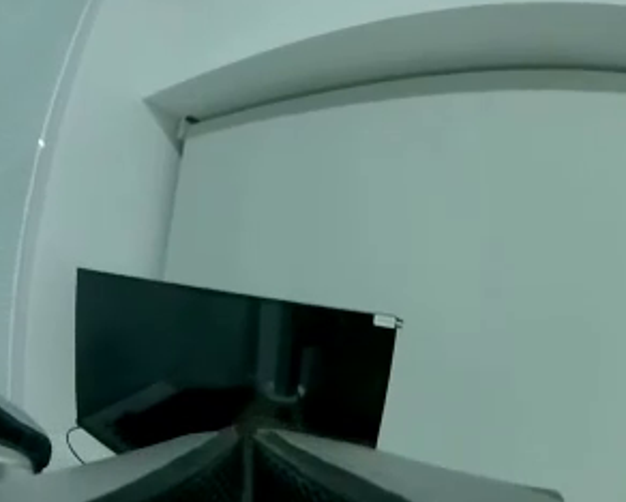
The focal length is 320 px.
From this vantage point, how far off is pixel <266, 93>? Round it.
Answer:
About 83 centimeters.
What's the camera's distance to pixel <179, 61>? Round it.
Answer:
About 83 centimeters.
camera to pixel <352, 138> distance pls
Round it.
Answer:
About 74 centimeters.
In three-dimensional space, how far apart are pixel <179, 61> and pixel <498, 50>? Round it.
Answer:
About 84 centimeters.
